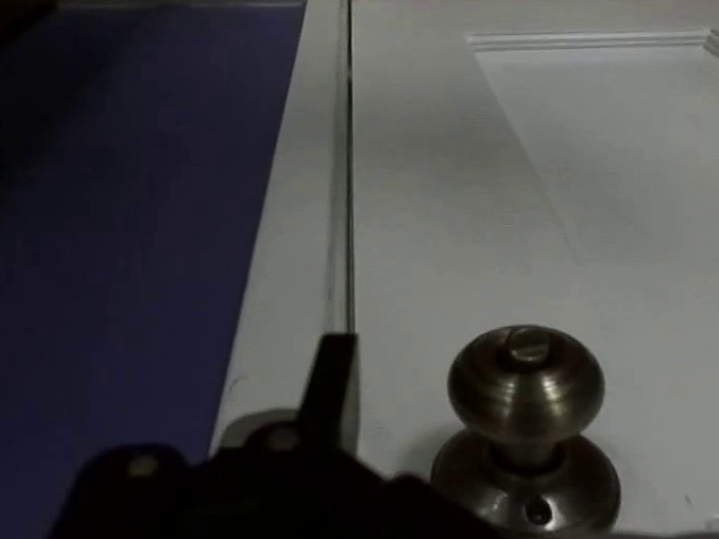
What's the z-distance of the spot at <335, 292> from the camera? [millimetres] The camera is 399 mm from the spot at <335, 292>.
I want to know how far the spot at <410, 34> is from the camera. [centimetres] 89.1 cm from the camera.
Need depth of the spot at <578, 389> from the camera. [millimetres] 248 mm, roughly.
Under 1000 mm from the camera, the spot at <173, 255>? yes
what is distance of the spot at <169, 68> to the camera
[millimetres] About 773 mm from the camera.
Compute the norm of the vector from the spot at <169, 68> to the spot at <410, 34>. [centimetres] That's roughly 27.9 cm.
